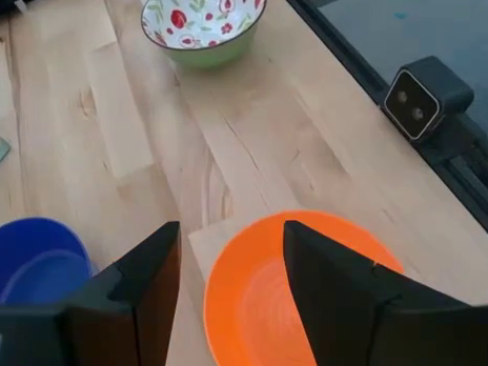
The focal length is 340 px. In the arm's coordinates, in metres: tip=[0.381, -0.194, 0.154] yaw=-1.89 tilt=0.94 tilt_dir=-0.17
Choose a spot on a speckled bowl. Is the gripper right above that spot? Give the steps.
Speckled bowl: at (203, 17)
Spot straight below the gripper: (262, 324)
Error right in the picture ≈ -0.034 m
Error up in the picture ≈ 0.306 m
Picture right, in the arm's axes = (cos(yaw), sin(yaw)) = (cos(-1.89), sin(-1.89)) = (-0.314, -0.949)
Picture up, in the arm's axes = (-sin(yaw), cos(yaw)) = (0.949, -0.314)
Move = error right × picture right + error up × picture up = -0.034 × (-0.314, -0.949) + 0.306 × (0.949, -0.314) = (0.301, -0.064) m
New position = tip + move = (0.381, -0.194) + (0.301, -0.064) = (0.682, -0.258) m
Length of the move = √(0.301² + (-0.064)²) = 0.308 m
Lined up (within 0.02 m)? 0.308 ≥ 0.02, so no
